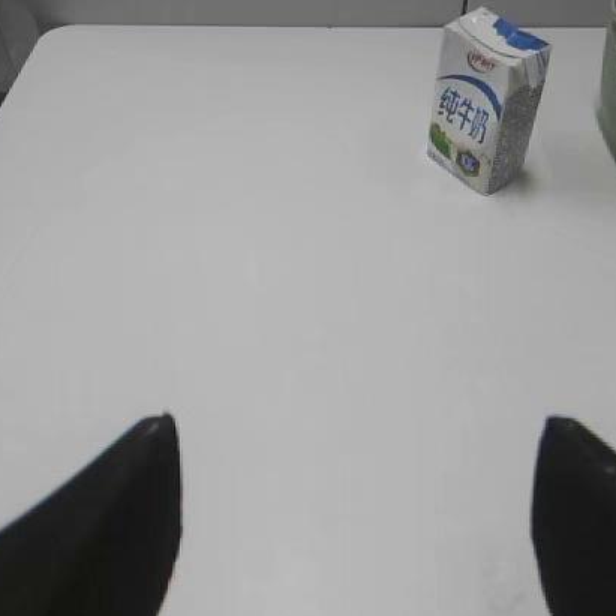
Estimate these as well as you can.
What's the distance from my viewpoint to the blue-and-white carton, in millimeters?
Somewhere near 461 mm.
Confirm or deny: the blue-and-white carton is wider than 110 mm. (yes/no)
no
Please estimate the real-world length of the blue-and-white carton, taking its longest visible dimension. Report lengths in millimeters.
Somewhere around 109 mm.
